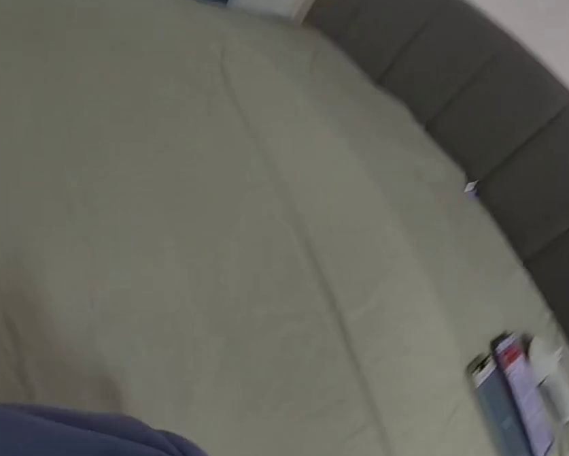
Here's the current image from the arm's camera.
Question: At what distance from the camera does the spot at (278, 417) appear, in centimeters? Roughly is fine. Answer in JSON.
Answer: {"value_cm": 16}

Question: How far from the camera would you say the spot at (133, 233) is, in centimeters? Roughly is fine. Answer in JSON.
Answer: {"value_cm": 18}

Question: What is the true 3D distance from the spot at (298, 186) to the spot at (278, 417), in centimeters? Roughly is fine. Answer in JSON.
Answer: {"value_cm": 17}

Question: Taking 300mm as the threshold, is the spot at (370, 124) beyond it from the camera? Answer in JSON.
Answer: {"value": true}

